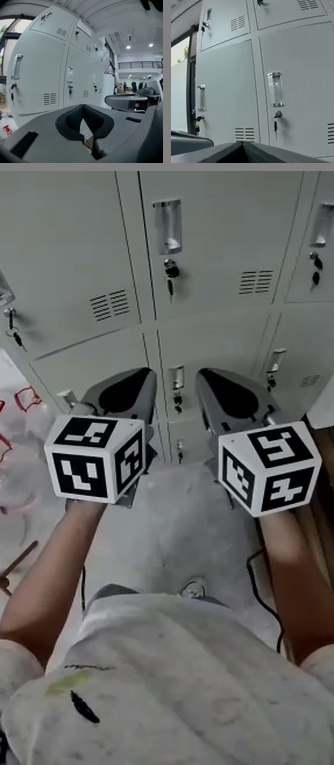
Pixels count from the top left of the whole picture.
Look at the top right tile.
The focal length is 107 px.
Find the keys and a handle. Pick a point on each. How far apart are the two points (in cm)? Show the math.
Keys: at (275, 118), depth: about 31.4 cm
Handle: at (277, 89), depth: about 32.3 cm
Offset in the image plane: about 8.9 cm
Depth offset = 32.3 - 31.4 = 0.9 cm
Straight-line distance = sqrt(offset in the image plane^2 + depth offset^2) = sqrt(8.9^2 + 0.9^2) = 8.9 cm
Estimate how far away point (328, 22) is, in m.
0.268
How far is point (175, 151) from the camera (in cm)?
11.1
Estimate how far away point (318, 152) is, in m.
0.246
